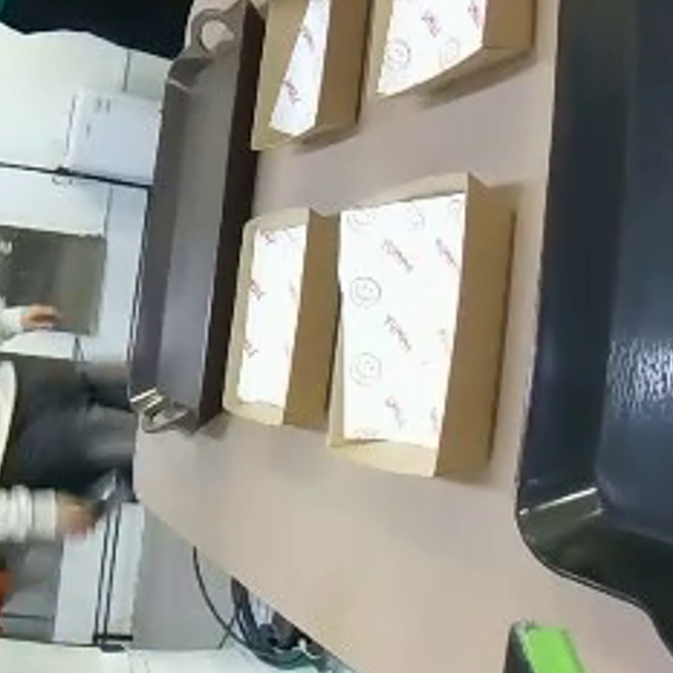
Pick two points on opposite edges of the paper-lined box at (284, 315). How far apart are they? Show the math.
Physical size ≈ 14.8 cm
Edge pixels: (273, 424), (296, 209)
Size in pixels = √((296 − 273)² + (424 − 209)²) = 216 px
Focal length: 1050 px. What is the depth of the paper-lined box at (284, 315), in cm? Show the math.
Distance from the camera = focal length × physical size ÷ size in pixels = 1050 × 14.8 ÷ 216 = 71.9 cm
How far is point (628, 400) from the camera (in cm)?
37.6
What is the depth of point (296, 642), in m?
0.97
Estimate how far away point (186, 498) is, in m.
0.96
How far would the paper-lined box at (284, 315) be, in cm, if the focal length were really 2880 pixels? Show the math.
Distance from the camera = focal length × physical size ÷ size in pixels = 2880 × 14.8 ÷ 216 = 197.3 cm
